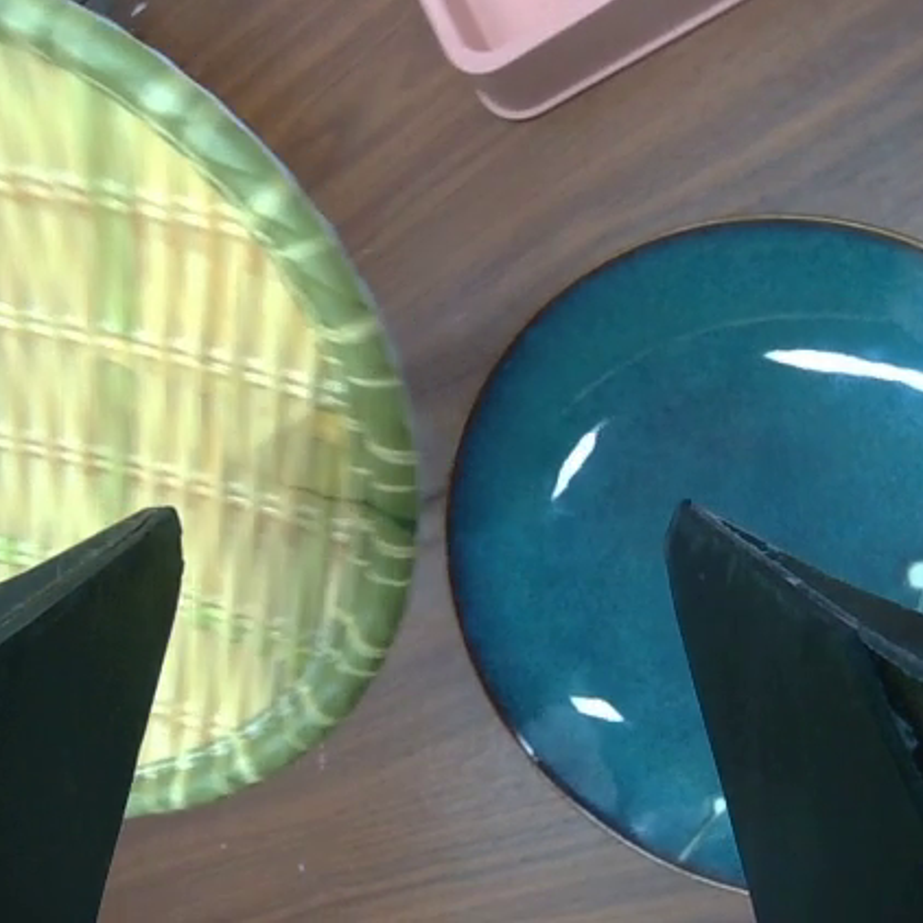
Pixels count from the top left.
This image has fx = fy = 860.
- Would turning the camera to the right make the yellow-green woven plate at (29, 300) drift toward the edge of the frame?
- yes
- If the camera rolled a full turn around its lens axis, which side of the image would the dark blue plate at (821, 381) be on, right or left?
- right
